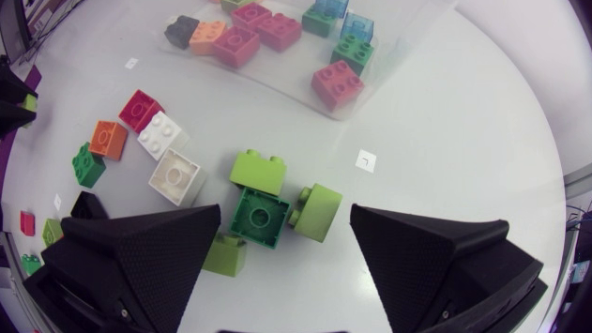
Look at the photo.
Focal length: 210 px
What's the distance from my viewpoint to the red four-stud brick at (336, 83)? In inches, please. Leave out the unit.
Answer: 5.0
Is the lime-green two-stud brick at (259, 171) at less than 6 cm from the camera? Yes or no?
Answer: No.
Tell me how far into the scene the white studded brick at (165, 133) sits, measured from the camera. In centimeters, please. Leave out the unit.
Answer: 13.8
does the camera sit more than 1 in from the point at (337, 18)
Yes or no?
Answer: Yes.
